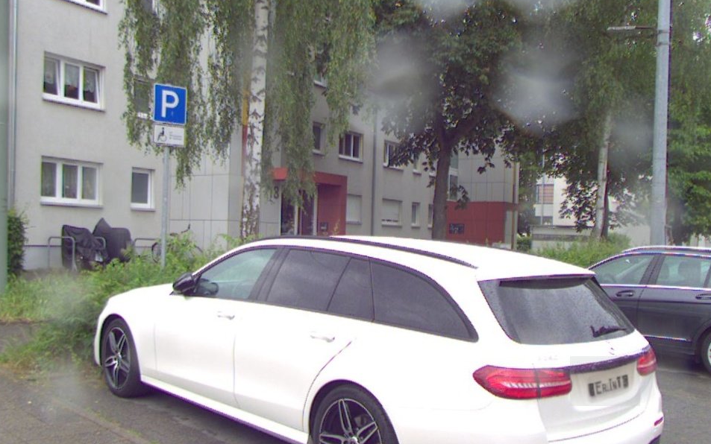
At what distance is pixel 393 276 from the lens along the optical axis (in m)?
4.38

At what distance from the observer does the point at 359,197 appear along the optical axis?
33152mm

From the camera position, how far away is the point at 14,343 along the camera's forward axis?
276 inches

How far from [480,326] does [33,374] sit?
4.55 m

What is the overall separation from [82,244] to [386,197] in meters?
18.8

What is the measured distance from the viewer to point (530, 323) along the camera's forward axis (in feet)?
12.7

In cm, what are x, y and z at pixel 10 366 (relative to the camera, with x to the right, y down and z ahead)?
(-336, 135, 695)

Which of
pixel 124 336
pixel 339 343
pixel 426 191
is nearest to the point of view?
pixel 339 343

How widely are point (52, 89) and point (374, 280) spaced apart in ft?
57.2

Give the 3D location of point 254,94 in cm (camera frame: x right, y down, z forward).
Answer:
(-181, -215, 1303)

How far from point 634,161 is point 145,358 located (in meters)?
29.7

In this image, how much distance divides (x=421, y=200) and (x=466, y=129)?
13.3 m

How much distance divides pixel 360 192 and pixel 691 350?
2437cm

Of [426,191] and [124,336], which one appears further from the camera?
[426,191]

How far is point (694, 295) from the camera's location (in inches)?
351

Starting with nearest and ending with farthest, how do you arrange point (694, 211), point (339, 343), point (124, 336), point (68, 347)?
point (339, 343), point (124, 336), point (68, 347), point (694, 211)

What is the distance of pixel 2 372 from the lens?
21.9 ft

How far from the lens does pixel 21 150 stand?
18301mm

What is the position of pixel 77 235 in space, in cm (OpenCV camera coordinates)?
(-722, 32, 1870)

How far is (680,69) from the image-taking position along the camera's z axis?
66.2 ft

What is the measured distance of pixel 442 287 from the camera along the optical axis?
4.16 meters

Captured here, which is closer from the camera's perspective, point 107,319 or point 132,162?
point 107,319

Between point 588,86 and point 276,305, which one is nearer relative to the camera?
point 276,305
